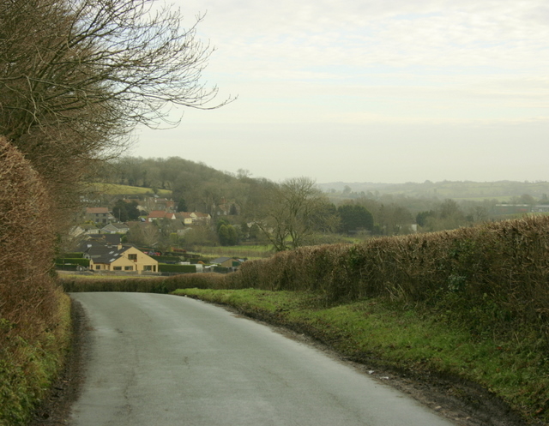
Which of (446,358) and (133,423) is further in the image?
(446,358)

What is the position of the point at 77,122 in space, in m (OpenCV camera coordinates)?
(-4.58, -2.11, 12.62)

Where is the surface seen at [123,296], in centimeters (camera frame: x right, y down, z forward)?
(-769, 425, 2775)

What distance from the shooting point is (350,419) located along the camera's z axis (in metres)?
6.34

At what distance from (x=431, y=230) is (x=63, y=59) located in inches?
425

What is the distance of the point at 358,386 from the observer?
791 centimetres

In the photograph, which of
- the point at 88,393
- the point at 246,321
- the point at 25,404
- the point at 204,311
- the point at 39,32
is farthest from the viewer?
the point at 204,311

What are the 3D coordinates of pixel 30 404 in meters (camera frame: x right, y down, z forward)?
(-2.81, 2.20, 6.25)

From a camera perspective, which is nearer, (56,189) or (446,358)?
(446,358)

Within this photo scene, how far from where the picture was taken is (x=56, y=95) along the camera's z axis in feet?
34.0

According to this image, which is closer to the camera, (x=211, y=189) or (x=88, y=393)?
(x=88, y=393)

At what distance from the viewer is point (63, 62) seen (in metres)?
10.2

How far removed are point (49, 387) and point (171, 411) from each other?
2001 millimetres

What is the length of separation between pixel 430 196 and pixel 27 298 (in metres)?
45.1

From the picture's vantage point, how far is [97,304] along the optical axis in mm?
22125

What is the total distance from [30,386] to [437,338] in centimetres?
638

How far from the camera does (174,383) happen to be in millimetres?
8016

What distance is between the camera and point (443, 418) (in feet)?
21.1

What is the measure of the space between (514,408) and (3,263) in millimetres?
6023

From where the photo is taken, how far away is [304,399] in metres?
7.21

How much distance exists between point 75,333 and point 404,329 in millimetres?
8086

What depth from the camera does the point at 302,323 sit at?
541 inches

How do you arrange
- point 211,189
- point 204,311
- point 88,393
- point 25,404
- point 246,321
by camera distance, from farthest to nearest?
point 211,189, point 204,311, point 246,321, point 88,393, point 25,404
